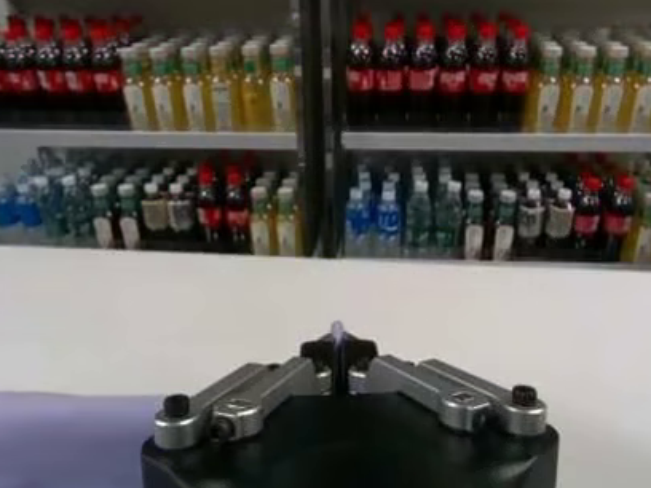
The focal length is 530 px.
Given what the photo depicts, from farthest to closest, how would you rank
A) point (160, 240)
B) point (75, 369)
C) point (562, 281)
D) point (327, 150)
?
point (160, 240), point (327, 150), point (562, 281), point (75, 369)

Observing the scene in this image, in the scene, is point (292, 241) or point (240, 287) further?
point (292, 241)

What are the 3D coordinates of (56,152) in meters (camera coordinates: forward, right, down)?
(1.700, -0.837, -0.284)

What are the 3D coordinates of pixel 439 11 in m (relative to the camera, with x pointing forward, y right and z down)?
(1.455, 0.313, -0.633)

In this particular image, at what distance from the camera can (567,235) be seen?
4.366 ft

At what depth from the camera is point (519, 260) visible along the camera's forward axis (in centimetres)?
137.6

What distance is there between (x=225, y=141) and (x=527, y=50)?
745 mm

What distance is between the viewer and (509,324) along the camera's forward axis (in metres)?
0.433

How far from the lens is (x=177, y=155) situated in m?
1.639

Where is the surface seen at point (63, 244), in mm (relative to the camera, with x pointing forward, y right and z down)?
(1506, -729, 4)

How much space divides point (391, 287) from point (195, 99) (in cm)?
100.5

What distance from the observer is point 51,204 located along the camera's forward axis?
1.474 metres

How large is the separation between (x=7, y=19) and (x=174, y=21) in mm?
449

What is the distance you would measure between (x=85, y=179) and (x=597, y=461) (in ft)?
4.853

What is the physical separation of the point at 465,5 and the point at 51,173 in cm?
123.2

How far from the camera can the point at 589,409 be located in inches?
13.50

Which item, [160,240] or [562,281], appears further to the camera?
[160,240]

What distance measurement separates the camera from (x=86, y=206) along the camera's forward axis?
148.2cm

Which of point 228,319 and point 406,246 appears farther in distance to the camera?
point 406,246

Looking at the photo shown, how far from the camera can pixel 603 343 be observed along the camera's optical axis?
0.404m

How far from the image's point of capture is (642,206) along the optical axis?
127.8 cm

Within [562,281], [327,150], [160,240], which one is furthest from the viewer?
[160,240]

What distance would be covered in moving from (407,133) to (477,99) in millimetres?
186
